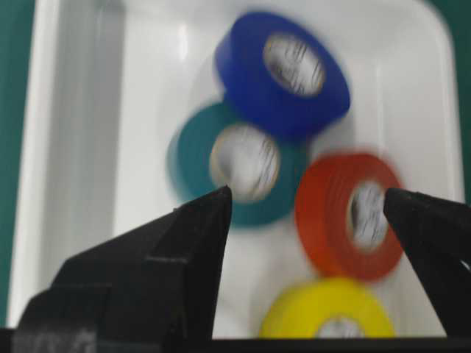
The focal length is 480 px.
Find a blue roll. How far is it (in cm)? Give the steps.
Position in the image: (283, 81)
Opposite edges: (234, 23), (322, 128)
Size in pixels = sqrt((322 - 234)^2 + (128 - 23)^2) = 137 px
Actual size: about 6.6 cm
Distance from the camera = focal length * actual size / size in pixels = 480 * 6.6 / 137 = 23.1 cm
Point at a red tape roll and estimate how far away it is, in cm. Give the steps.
Position in the image: (347, 237)
Opposite edges: (346, 155), (350, 276)
Size in pixels = sqrt((350 - 346)^2 + (276 - 155)^2) = 121 px
Actual size: about 6.1 cm
Distance from the camera = focal length * actual size / size in pixels = 480 * 6.1 / 121 = 24.2 cm
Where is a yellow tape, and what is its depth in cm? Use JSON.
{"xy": [296, 315], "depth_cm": 23.4}
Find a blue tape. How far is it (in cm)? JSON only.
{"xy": [190, 148], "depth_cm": 22.8}
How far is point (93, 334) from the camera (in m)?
0.069
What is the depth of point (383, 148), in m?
0.296
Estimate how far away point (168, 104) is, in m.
0.247
